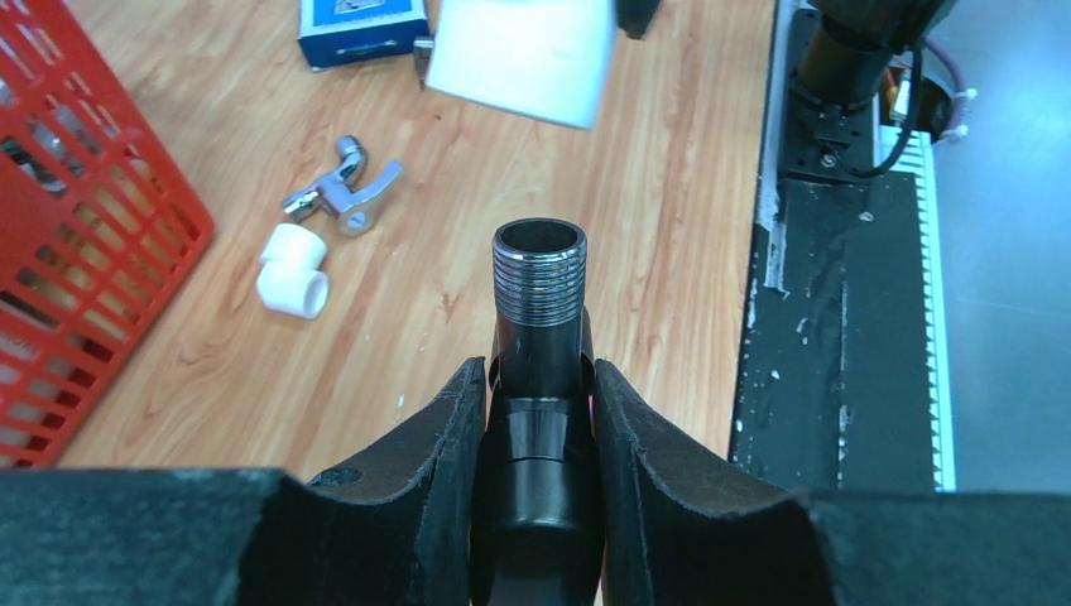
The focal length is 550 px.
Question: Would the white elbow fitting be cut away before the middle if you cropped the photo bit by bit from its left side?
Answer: yes

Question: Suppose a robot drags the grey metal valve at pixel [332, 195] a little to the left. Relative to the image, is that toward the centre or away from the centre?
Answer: away from the centre

